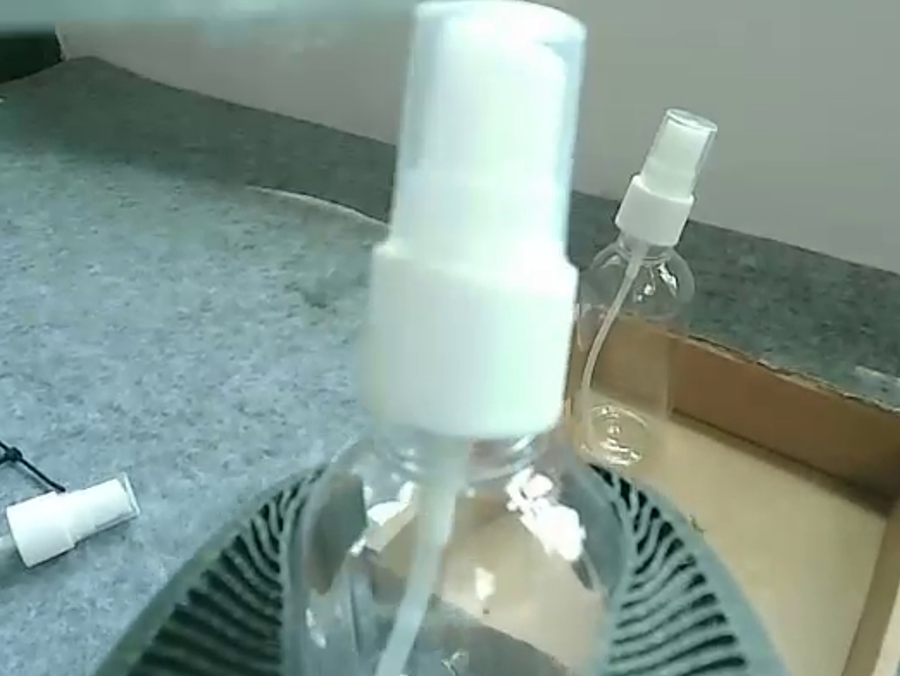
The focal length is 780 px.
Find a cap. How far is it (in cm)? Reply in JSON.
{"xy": [475, 276], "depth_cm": 8.6}
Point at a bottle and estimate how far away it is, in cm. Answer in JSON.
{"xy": [456, 566], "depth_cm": 9.6}
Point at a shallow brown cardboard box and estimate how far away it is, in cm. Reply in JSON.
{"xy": [811, 483], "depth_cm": 32.1}
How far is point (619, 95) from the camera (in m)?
0.468
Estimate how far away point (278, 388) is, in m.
0.366
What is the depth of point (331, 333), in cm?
39.9
